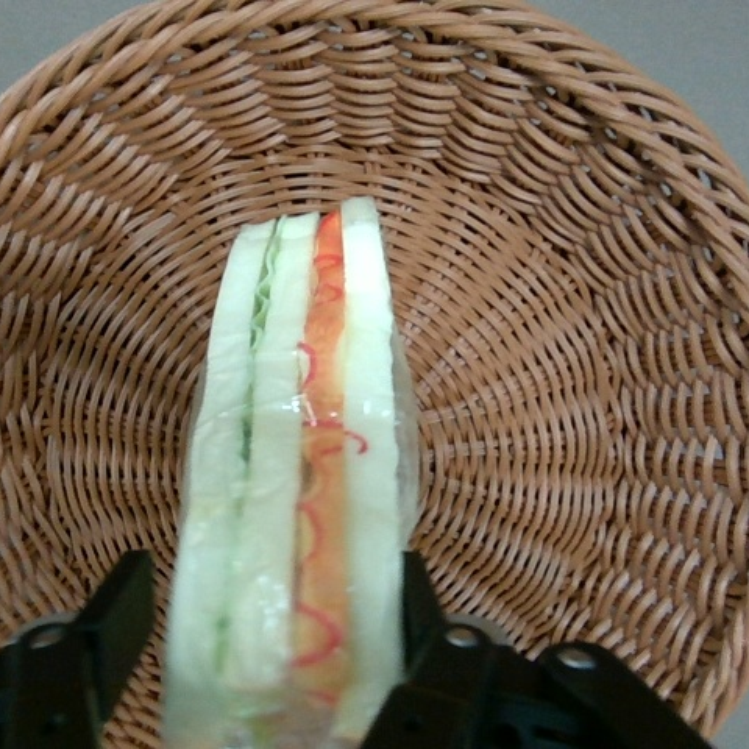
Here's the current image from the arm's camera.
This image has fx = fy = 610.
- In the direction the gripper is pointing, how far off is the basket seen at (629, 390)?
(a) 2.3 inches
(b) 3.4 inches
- (a)
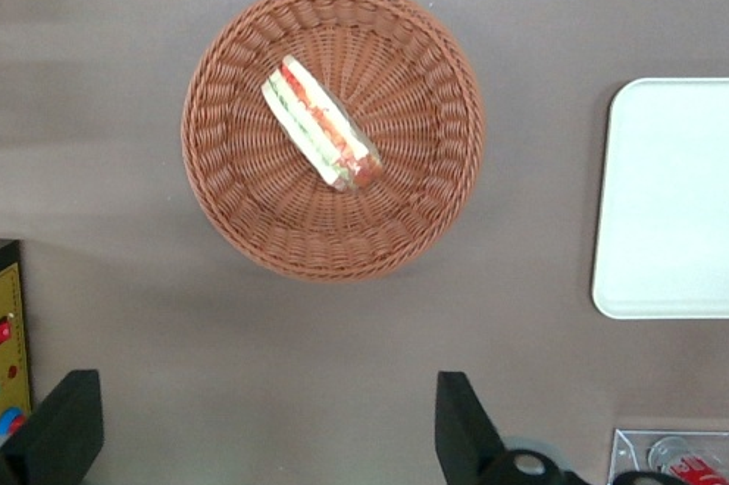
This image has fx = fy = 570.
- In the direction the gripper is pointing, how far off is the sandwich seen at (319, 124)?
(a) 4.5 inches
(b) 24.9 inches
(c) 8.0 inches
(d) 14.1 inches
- (d)
